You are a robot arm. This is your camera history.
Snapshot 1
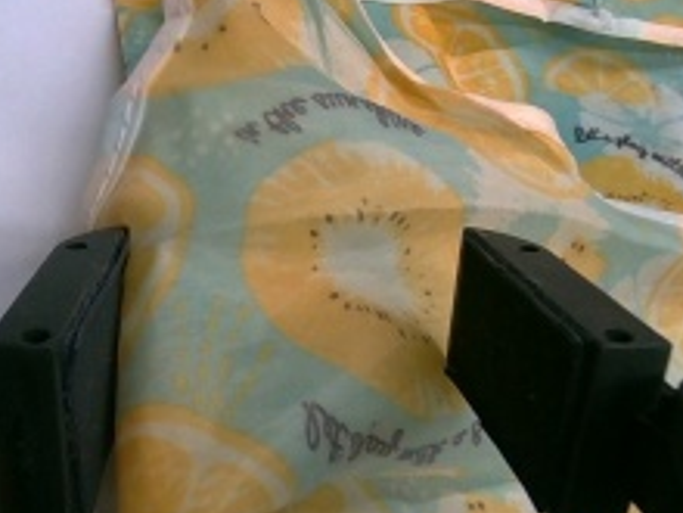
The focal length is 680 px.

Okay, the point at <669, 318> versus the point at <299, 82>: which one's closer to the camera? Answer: The point at <299, 82>
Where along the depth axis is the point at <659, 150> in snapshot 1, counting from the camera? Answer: 210 millimetres
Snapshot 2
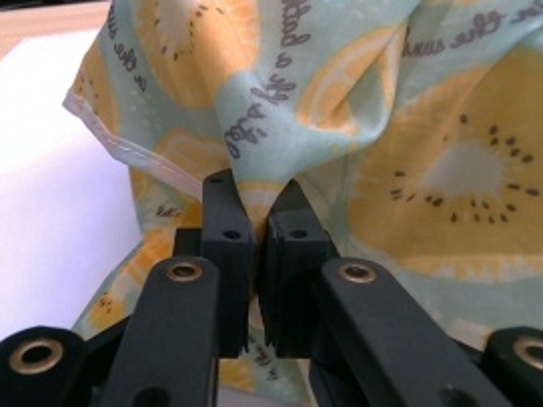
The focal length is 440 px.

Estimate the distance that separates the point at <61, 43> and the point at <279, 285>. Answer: 347 millimetres
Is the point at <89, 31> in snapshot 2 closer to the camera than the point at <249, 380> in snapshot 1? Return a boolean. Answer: False
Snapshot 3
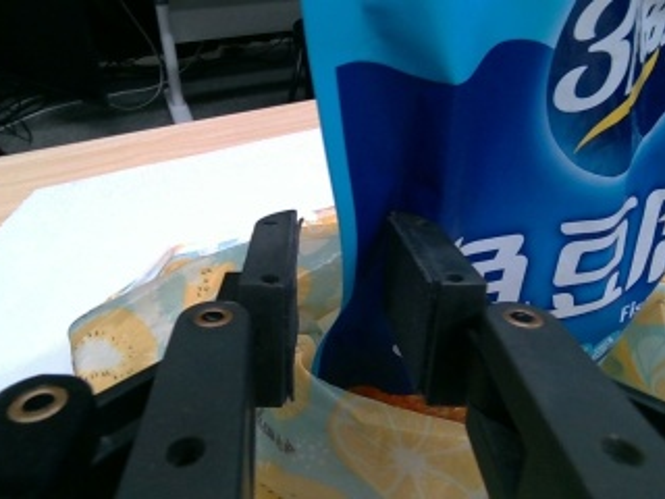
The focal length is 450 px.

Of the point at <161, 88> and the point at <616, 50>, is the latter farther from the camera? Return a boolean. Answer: False
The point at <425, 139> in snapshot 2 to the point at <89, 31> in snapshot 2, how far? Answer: 329 millimetres
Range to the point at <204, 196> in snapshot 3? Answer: 372 millimetres
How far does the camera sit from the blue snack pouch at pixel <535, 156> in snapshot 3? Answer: 121 millimetres
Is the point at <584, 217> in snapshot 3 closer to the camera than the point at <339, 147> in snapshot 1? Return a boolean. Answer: False
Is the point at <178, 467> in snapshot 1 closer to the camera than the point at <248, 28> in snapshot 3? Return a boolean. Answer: True
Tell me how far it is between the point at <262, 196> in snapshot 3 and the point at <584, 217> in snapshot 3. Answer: 280 millimetres
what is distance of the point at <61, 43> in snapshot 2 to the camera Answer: 344 millimetres
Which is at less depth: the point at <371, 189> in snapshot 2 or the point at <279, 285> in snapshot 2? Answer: The point at <279, 285> in snapshot 2
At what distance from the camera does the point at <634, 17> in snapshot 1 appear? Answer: 227 millimetres
